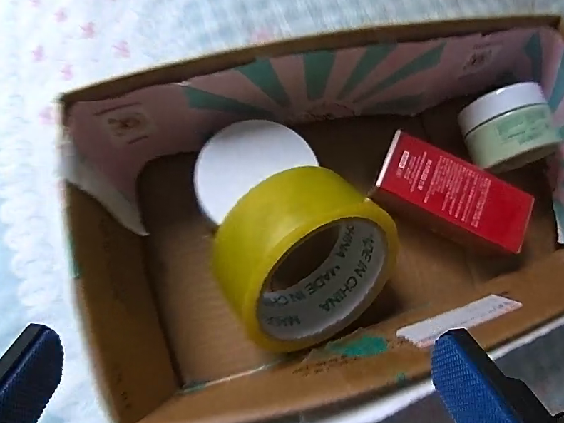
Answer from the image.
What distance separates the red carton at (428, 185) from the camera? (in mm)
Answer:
250 millimetres
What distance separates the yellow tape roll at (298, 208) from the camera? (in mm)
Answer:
208 millimetres
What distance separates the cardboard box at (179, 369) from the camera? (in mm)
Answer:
268 millimetres
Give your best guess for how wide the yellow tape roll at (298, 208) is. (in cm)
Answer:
8.9 centimetres
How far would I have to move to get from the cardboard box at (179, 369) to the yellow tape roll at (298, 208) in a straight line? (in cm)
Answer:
13.8 centimetres
